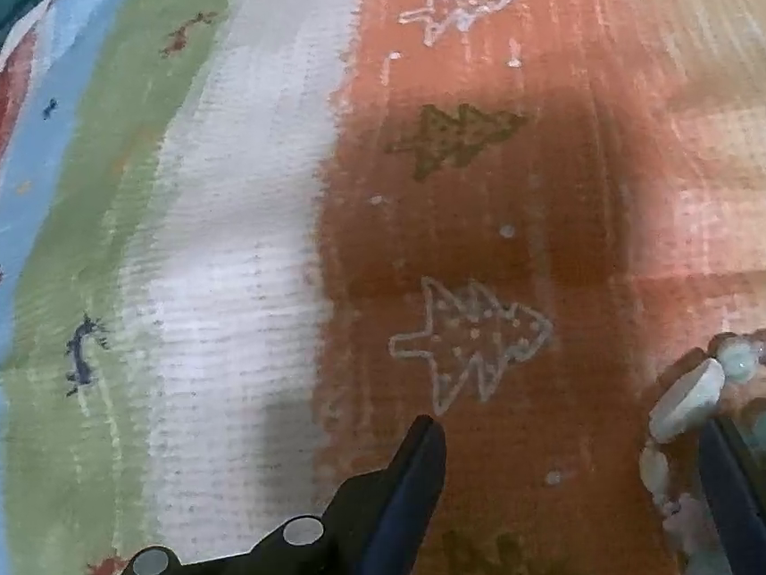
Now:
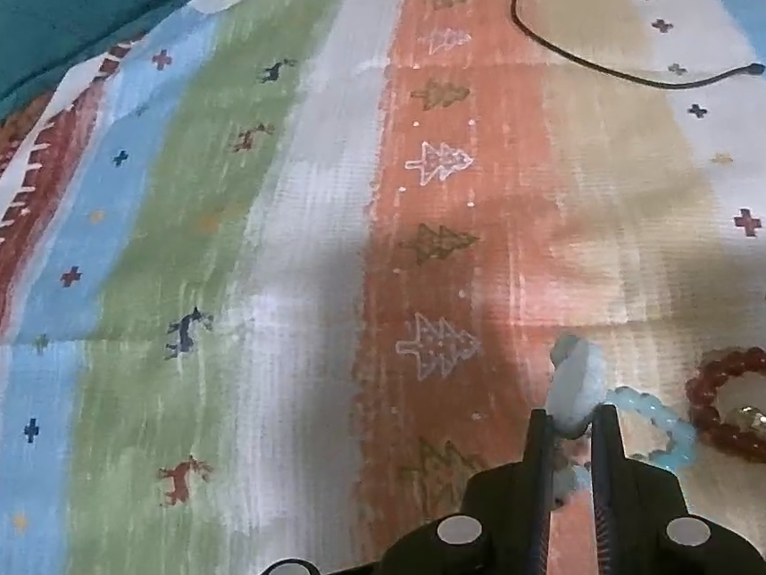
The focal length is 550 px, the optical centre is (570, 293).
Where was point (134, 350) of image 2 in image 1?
[41, 379]
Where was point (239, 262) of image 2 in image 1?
[143, 223]
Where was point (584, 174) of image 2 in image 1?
[705, 0]
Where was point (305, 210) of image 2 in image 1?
[243, 118]
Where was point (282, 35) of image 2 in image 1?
out of view
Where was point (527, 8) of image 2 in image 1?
out of view
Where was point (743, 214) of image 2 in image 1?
out of view
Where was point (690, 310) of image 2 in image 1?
out of view
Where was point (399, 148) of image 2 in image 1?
out of view
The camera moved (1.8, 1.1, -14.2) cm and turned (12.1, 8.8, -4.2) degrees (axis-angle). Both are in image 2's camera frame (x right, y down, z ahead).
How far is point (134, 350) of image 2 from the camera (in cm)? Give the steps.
Match in image 1: (41, 379)
Lens distortion: too large to triangulate
Depth by eye ~ 23.8 cm
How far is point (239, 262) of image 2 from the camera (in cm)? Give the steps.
Match in image 1: (143, 223)
Lens distortion: too large to triangulate
Depth by eye ~ 27.2 cm
